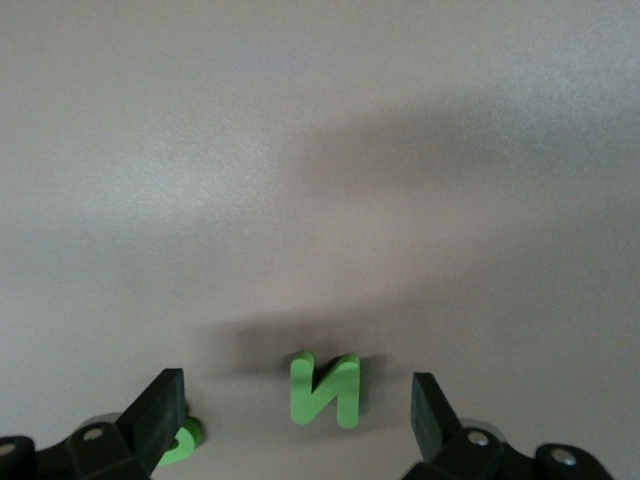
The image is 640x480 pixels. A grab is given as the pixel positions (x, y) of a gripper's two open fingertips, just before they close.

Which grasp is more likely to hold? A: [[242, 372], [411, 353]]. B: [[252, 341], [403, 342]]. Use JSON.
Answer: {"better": "A", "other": "slips"}

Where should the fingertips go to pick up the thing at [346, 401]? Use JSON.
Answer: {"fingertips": [[270, 383], [384, 390]]}

